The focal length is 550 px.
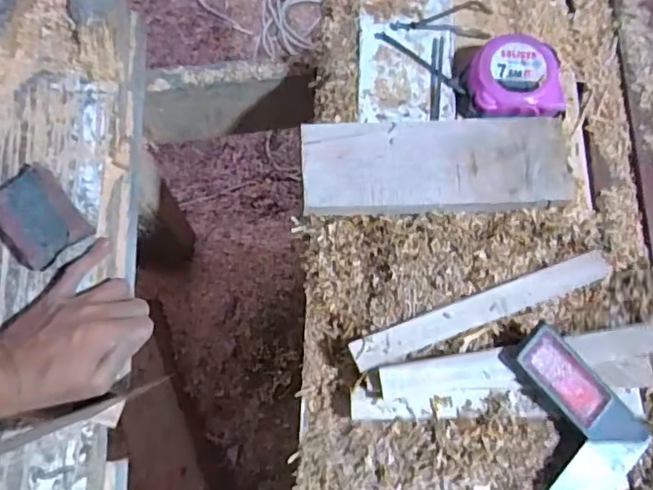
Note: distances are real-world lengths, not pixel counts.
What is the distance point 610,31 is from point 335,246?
0.34 m

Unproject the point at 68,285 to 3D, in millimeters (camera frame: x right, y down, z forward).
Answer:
(-203, 32, 436)

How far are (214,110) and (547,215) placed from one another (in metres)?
0.37

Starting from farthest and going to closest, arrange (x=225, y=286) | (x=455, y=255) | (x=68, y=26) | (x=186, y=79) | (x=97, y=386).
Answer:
1. (x=225, y=286)
2. (x=186, y=79)
3. (x=68, y=26)
4. (x=455, y=255)
5. (x=97, y=386)

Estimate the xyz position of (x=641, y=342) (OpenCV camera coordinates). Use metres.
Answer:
(0.246, 0.077, 0.434)

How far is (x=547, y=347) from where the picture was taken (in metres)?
0.41

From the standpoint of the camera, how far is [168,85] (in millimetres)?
584

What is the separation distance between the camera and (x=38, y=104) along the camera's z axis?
1.630ft

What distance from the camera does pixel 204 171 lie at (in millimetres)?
1105

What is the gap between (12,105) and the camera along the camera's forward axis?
494mm

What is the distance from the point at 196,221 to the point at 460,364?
26.82 inches

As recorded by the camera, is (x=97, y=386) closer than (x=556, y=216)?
Yes

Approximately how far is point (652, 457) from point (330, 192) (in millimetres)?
322

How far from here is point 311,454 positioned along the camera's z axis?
43.0 centimetres

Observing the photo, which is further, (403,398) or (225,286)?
(225,286)

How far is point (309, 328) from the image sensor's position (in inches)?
18.12

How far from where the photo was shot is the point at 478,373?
41.8cm

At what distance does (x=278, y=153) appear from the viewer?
111.3 cm

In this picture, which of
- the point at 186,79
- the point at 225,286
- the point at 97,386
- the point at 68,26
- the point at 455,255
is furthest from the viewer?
the point at 225,286

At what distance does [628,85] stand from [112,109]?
47.7 centimetres

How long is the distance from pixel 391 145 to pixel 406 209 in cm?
5.7

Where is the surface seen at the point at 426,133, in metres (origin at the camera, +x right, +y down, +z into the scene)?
(0.085, -0.095, 0.472)

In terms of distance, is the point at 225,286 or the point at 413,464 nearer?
the point at 413,464
